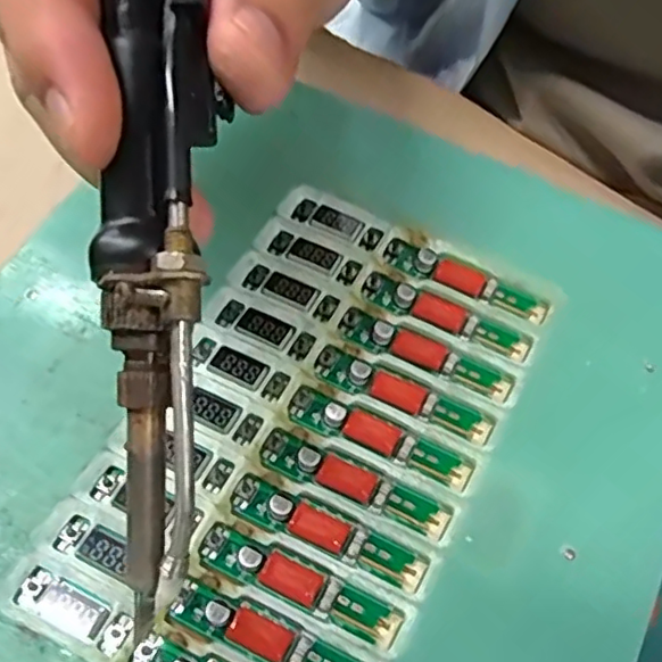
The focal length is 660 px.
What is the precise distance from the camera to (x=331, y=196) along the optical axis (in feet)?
0.81

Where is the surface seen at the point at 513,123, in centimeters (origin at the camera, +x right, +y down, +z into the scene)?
(7.9, -8.3, 31.4)

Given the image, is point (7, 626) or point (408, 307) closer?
point (7, 626)

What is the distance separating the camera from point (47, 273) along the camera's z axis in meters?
0.22

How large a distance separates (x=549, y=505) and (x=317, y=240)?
11.6cm

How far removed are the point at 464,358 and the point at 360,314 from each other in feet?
0.12

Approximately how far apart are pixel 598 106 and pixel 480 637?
0.22m

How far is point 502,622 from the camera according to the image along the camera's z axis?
161mm

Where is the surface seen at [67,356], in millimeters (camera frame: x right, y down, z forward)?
(-79, 10, 200)

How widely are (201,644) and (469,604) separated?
0.07 meters

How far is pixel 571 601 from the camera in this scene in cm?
16.5

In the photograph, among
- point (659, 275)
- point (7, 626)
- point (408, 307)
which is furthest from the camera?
point (659, 275)

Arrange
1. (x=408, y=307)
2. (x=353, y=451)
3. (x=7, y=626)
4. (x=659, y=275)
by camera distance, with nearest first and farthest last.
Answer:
(x=7, y=626) → (x=353, y=451) → (x=408, y=307) → (x=659, y=275)

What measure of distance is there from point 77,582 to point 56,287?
0.314ft

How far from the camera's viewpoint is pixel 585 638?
0.522 feet

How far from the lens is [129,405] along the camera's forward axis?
0.14m

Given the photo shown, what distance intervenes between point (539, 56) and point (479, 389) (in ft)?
0.50

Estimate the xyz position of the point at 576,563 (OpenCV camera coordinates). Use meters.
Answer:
(0.067, 0.065, 0.171)

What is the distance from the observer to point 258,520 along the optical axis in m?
0.18

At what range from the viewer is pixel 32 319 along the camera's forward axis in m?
0.21

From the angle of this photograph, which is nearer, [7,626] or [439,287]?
[7,626]

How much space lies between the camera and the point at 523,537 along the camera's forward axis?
17.5cm

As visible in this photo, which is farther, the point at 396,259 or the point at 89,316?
the point at 396,259
